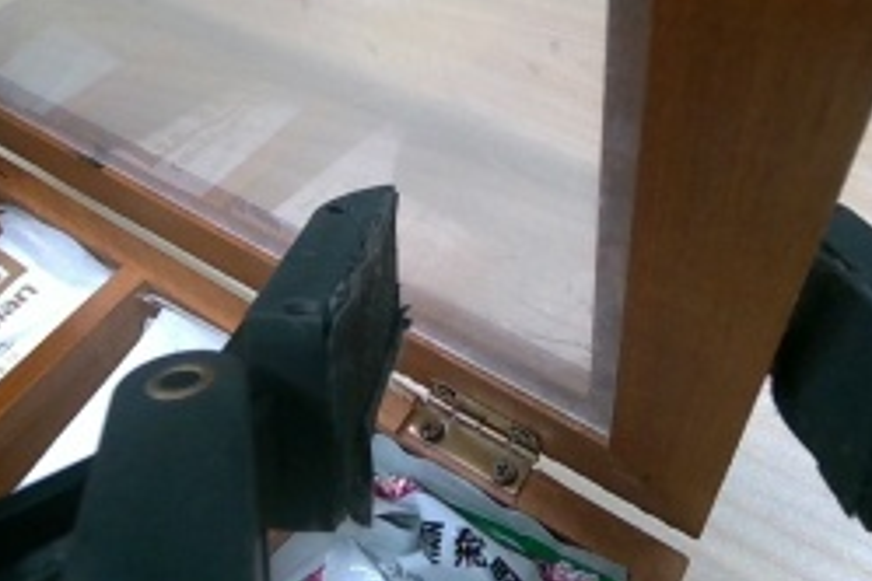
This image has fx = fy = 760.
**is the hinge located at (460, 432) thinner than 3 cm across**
yep

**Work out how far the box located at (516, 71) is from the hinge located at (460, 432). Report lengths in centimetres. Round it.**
approx. 9 cm

